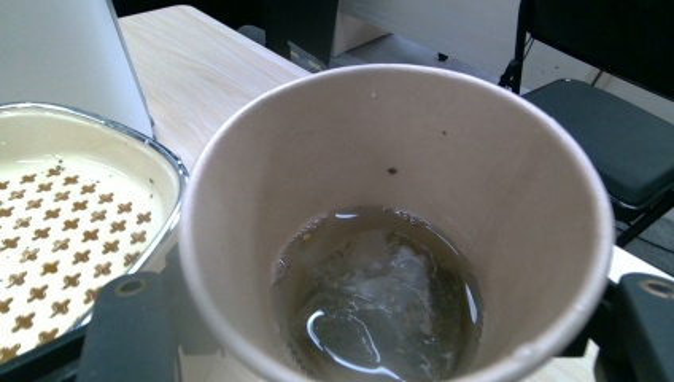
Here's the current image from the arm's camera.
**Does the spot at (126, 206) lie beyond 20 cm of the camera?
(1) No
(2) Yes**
1

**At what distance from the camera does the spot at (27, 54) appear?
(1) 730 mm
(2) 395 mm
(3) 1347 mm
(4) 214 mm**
4

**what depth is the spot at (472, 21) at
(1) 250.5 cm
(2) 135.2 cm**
2

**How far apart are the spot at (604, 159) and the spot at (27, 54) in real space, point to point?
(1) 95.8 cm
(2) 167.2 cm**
1

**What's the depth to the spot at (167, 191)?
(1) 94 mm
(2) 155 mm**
2

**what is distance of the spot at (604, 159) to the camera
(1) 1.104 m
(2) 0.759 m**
2

